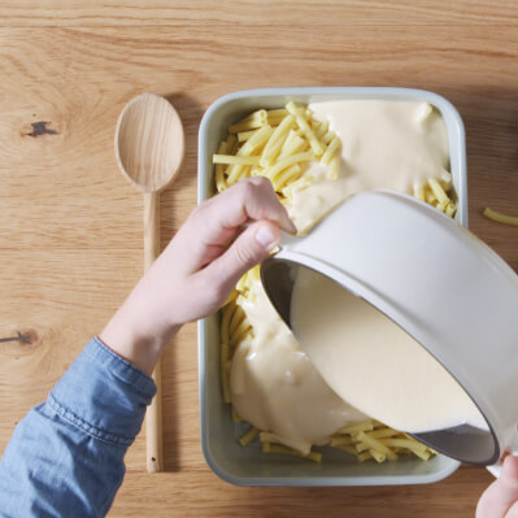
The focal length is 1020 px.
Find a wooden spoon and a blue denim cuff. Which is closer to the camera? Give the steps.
Wooden spoon: at (152, 177), depth ~ 89.2 cm
Blue denim cuff: at (103, 395), depth ~ 78.6 cm
Compare the depths: 78.6 < 89.2
Answer: blue denim cuff
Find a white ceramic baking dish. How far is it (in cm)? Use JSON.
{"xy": [209, 340], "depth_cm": 83.2}
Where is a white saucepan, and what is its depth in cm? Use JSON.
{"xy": [432, 308], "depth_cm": 66.3}
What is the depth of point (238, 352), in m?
0.851
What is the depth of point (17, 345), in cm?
90.0
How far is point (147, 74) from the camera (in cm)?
90.7
